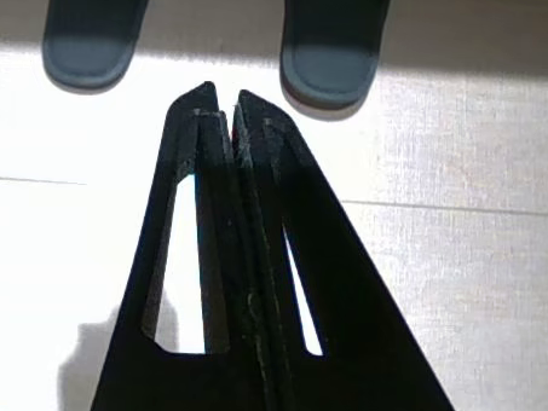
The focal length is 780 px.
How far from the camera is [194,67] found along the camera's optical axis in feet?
2.239

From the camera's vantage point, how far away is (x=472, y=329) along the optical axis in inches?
27.05

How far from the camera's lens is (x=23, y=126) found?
0.657 metres

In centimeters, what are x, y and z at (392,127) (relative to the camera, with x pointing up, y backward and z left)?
(7.0, -70.5, -10.1)

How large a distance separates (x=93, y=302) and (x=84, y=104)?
17.3 cm

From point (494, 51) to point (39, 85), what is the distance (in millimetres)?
412

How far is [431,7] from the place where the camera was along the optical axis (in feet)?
2.390

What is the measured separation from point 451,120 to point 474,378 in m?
0.221

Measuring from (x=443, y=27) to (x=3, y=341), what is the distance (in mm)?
478

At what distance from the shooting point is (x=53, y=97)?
664 mm

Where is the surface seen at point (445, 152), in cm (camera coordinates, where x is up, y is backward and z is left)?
(4.8, -70.8, -14.7)

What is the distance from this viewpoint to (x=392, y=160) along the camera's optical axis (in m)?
0.700

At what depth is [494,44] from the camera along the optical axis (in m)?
0.731

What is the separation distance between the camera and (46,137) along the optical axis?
25.92 inches

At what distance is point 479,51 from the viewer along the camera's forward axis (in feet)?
2.390

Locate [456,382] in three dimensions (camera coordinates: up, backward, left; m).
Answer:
(-0.144, -0.678, -0.145)
